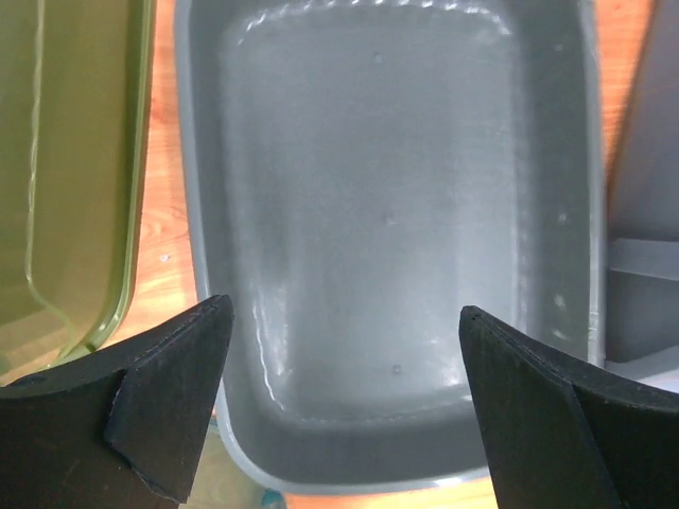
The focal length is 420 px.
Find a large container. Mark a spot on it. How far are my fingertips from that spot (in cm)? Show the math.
Where the fingertips would meet: at (343, 309), depth ≈ 14.9 cm
Large container: at (393, 156), depth ≈ 31.7 cm
Ahead = object depth − fingertip depth = 31.7 − 14.9 = 16.8 cm
Right of the fingertips ≈ 3.7 cm
Down from the fingertips ≈ -9.6 cm
Distance = √(ahead² + right² + down²) = √(16.8² + 3.7² + (-9.6)²) = 19.7 cm
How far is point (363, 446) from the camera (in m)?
0.304
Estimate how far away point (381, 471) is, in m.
0.276
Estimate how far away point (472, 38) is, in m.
0.316
